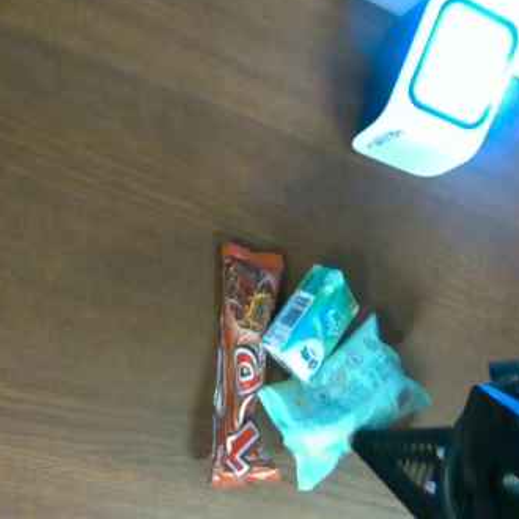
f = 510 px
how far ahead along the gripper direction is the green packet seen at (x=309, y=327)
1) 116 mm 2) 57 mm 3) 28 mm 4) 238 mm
4
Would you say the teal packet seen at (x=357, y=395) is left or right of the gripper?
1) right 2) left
1
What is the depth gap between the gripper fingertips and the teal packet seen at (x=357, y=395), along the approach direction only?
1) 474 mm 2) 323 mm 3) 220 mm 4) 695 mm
3
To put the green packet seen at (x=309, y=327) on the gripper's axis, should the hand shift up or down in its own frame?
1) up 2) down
2
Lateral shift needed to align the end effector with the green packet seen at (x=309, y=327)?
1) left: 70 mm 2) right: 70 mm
2
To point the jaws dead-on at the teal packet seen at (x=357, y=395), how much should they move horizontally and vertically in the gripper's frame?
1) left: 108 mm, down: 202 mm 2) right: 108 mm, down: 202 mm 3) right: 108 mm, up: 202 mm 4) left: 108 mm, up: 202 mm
2
